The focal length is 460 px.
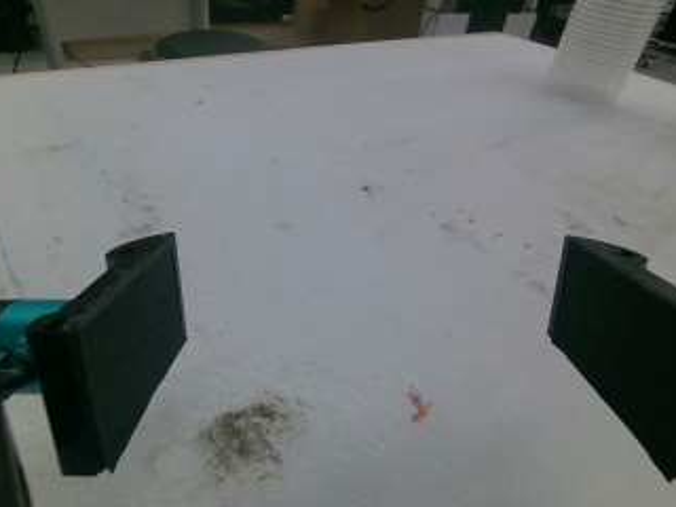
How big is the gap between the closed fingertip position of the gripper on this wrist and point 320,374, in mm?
56

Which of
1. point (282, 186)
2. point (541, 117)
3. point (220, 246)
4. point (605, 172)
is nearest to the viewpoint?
point (220, 246)

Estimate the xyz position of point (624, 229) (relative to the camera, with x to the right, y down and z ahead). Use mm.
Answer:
(161, -14, 261)

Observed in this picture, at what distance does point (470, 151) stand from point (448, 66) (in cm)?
22.1

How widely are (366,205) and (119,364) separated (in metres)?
0.185

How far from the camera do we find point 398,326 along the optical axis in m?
0.179

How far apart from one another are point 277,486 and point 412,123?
0.289 m

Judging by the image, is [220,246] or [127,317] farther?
[220,246]

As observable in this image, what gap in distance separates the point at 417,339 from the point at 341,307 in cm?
3.2

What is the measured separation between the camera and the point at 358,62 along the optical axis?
1.540 ft

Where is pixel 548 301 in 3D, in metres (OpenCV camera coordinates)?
(0.092, 0.021, 0.202)

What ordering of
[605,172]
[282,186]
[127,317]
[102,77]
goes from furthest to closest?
1. [102,77]
2. [605,172]
3. [282,186]
4. [127,317]

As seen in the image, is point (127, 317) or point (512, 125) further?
point (512, 125)

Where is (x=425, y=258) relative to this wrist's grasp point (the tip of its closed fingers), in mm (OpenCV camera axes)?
(34, -5, 102)

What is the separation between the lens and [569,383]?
16.7 centimetres

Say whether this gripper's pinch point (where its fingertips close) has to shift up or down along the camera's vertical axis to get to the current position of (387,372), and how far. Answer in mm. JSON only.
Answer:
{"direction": "down", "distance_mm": 34}

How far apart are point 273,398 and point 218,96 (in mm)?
273

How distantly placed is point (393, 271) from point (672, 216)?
0.640 ft

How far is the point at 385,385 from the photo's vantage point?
157 mm

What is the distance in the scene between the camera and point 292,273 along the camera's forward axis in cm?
19.6

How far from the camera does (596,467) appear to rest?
0.466 ft

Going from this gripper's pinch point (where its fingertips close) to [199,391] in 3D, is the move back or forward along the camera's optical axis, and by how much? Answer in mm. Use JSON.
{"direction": "forward", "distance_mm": 31}

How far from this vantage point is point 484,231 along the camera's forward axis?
0.242 meters

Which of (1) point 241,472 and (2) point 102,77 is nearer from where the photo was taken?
(1) point 241,472

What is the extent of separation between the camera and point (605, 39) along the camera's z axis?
1.335ft

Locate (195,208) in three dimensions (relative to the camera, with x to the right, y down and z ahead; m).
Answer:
(-0.071, -0.023, 0.226)

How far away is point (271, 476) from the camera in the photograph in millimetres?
127
